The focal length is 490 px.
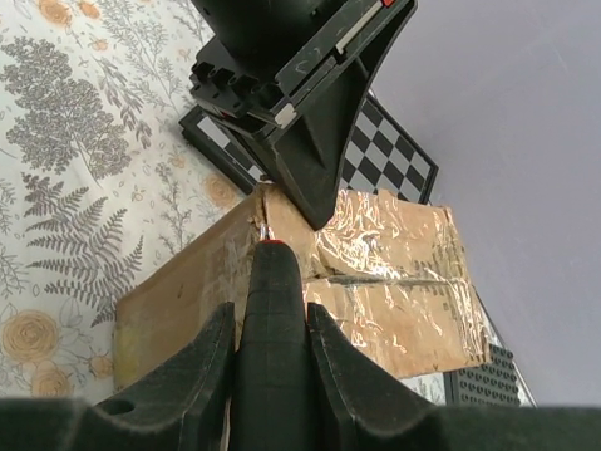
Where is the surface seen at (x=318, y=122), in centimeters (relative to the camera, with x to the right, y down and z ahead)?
(0.8, -4.9, 23.7)

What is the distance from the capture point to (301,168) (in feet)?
0.807

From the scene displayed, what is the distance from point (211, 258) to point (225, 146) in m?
0.270

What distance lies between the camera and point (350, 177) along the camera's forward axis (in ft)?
2.084

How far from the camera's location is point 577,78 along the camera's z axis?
2.095 ft

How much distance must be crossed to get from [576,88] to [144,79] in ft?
1.725

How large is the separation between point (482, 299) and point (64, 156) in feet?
2.051

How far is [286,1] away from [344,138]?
0.077m

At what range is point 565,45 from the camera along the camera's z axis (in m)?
0.642

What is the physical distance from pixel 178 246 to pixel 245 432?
384 millimetres

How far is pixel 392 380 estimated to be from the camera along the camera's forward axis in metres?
0.089

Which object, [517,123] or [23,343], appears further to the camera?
[517,123]

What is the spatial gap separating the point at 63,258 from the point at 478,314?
0.316 metres

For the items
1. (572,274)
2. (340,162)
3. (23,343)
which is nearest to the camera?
(340,162)

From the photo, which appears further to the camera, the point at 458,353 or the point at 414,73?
the point at 414,73

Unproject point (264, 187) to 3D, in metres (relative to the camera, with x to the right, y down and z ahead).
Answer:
(-0.019, -0.019, 0.255)

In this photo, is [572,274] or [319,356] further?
[572,274]

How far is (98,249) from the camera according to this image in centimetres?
41.1

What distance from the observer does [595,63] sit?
62.4 centimetres

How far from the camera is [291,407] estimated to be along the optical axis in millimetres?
97

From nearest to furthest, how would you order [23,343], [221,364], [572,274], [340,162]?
[221,364], [340,162], [23,343], [572,274]

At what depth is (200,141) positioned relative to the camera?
510 mm

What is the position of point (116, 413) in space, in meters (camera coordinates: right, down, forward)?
(-0.027, 0.027, 0.068)
